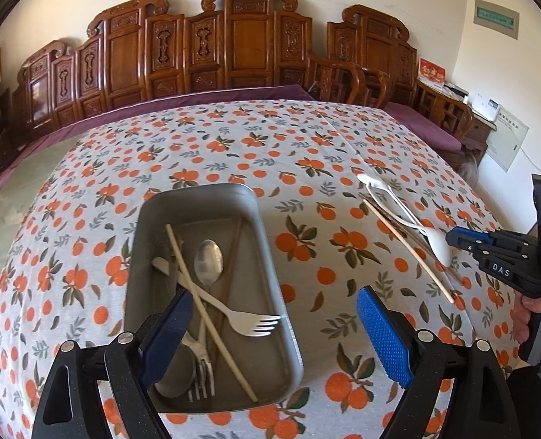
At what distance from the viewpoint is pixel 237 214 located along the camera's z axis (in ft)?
0.887

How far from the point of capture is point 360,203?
0.316 metres

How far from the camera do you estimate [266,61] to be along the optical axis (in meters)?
1.041

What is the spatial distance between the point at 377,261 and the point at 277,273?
119 mm

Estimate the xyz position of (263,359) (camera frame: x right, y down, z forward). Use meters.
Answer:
(-0.007, 0.120, 0.170)

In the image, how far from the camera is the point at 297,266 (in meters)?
0.239

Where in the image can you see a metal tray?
[270, 271]

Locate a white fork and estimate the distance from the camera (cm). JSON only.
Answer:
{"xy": [247, 320], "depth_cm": 18.4}

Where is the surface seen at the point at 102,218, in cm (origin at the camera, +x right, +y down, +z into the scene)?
(-24.6, -0.4, 27.0)

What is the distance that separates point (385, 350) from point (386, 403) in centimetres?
14.0

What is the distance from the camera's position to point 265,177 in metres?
0.344

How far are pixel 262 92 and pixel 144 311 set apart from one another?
43.51 inches

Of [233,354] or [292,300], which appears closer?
[233,354]

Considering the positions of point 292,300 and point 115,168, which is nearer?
point 292,300

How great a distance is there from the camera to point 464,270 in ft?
0.782

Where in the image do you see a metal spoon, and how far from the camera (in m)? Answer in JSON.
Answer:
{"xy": [208, 260], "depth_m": 0.216}

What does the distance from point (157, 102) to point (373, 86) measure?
3.402ft

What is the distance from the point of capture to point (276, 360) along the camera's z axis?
17.1 centimetres

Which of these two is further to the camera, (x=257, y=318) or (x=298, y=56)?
(x=298, y=56)

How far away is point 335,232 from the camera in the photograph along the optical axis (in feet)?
0.905
